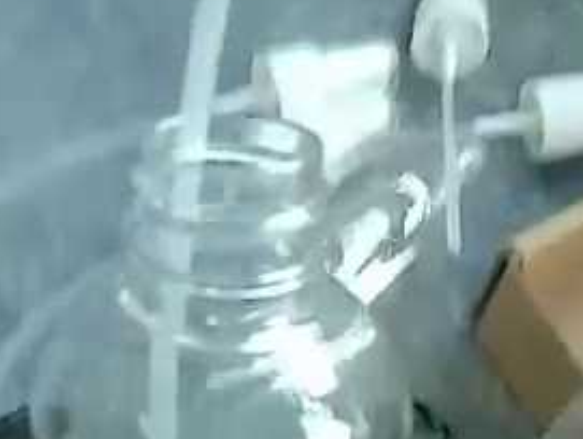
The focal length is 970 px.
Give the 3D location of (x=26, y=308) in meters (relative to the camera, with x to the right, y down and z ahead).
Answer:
(-0.069, 0.023, 0.249)

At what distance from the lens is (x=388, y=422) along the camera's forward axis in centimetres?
11.8

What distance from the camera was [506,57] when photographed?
31.2cm

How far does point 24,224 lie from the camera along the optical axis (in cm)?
26.2

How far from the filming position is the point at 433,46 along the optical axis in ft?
0.991

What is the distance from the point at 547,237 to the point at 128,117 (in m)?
0.125

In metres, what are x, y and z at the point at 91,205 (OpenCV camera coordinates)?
(-0.056, -0.004, 0.267)

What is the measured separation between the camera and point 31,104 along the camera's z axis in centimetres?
28.3

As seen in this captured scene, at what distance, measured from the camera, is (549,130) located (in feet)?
0.927

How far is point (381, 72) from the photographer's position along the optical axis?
11.59 inches

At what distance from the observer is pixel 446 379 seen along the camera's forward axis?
0.826 feet

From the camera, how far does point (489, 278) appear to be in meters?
0.260

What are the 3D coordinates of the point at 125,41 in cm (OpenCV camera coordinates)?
(-5.1, -5.5, 30.0)
